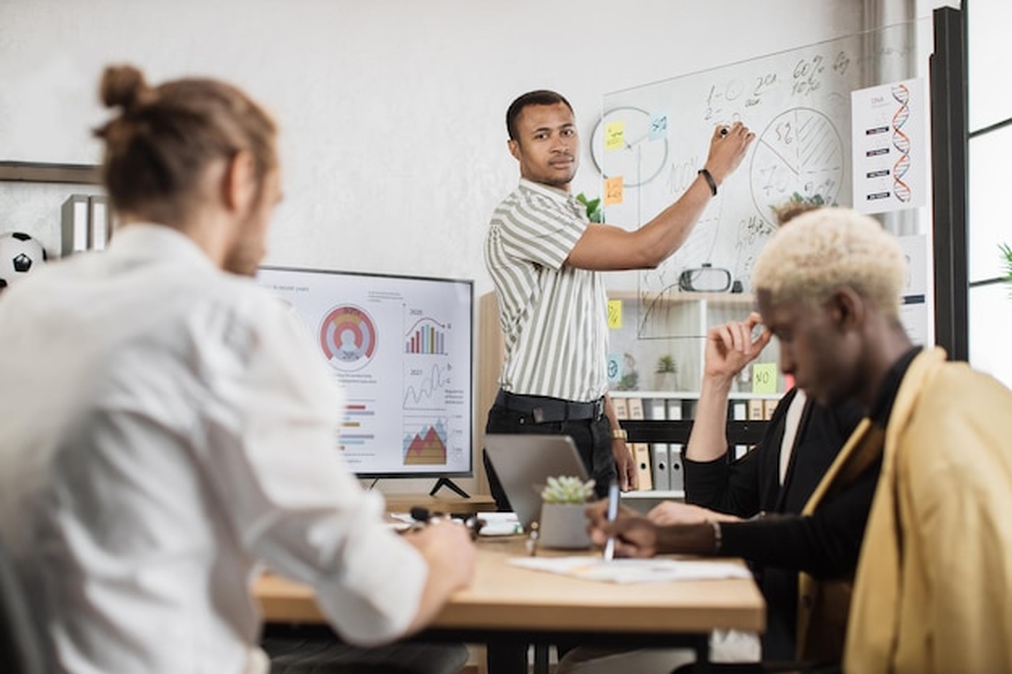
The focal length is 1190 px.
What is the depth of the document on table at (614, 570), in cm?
169.6
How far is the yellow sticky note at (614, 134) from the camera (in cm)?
436.3
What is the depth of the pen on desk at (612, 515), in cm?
190.0
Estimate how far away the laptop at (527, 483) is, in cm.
211.9
